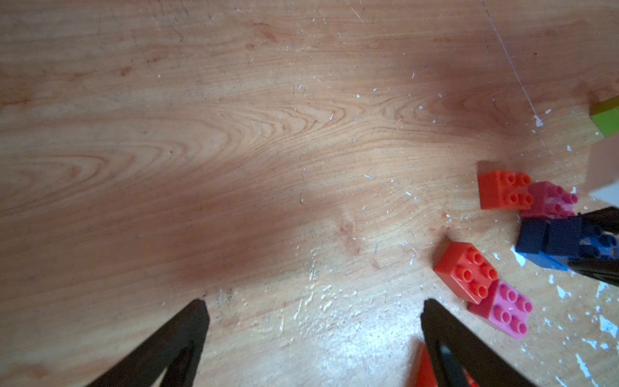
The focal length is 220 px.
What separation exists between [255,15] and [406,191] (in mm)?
197

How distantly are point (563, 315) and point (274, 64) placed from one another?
0.337 m

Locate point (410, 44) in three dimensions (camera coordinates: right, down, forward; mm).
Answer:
(99, -135, 218)

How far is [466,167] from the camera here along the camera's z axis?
206 mm

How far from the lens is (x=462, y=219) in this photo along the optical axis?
0.642 ft

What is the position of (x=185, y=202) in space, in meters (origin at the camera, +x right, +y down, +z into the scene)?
(-0.092, 0.010, 0.157)

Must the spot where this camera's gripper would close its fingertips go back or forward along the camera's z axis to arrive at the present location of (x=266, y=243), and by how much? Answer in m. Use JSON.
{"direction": "forward", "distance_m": 0.067}

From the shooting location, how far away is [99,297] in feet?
0.454

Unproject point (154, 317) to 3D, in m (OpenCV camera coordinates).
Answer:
(-0.104, 0.080, 0.142)

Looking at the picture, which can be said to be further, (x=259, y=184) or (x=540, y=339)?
(x=540, y=339)

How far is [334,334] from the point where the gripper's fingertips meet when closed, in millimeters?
84

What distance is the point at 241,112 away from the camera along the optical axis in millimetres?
175

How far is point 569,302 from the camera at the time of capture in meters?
0.202

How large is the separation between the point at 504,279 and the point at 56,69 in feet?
1.288

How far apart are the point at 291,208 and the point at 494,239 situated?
18.8 cm

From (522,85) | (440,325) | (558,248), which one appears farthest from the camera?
(522,85)

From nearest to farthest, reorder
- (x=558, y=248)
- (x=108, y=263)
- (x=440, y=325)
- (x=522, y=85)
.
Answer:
1. (x=440, y=325)
2. (x=108, y=263)
3. (x=558, y=248)
4. (x=522, y=85)

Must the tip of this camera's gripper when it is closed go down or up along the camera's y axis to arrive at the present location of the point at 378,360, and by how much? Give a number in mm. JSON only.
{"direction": "down", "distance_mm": 71}

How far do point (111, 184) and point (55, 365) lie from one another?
0.105 m

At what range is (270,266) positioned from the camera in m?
0.160

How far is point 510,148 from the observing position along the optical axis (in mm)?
219

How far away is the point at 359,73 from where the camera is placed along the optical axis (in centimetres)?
20.1

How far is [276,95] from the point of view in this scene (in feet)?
0.601

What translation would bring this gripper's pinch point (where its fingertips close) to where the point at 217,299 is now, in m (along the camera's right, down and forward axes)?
(-0.066, 0.022, 0.055)

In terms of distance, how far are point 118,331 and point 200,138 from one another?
0.130 meters

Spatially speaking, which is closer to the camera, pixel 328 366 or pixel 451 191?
pixel 328 366

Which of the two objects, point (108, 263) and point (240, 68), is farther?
point (240, 68)
